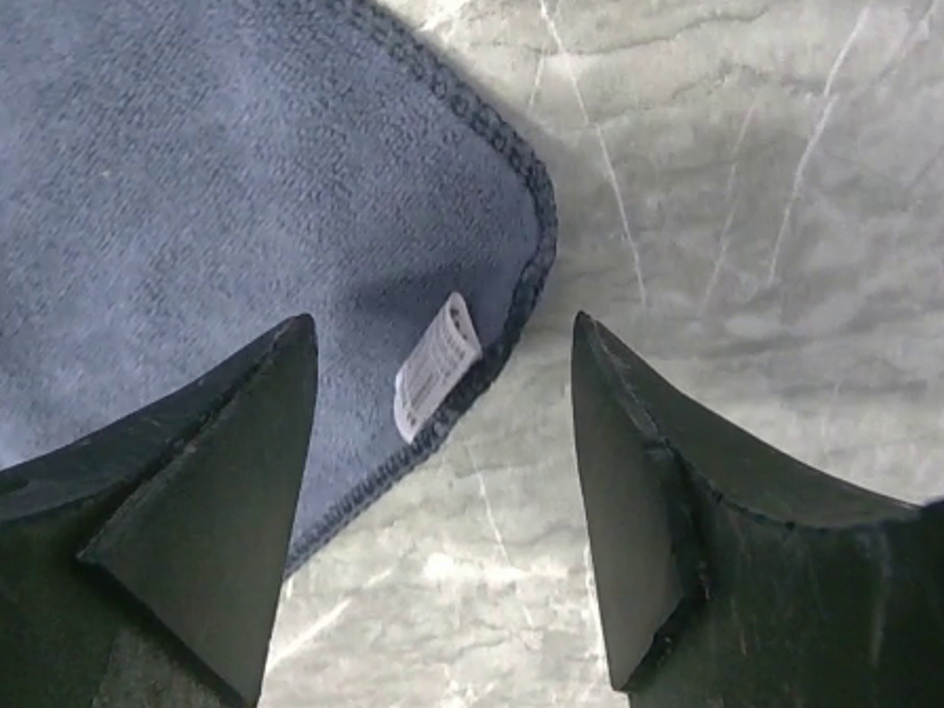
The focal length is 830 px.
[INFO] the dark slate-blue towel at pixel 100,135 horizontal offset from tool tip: Left by 7 cm.
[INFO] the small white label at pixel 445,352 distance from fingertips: 1 cm.
